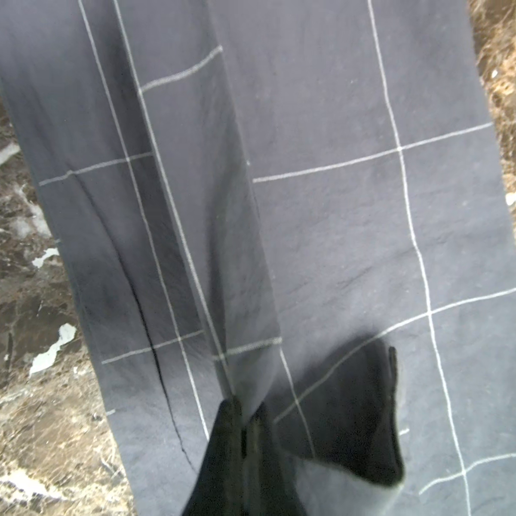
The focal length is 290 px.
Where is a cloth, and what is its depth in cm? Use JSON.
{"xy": [324, 208], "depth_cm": 13.1}
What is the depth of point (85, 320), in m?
0.144
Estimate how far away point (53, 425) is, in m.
0.146
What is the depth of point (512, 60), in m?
0.163
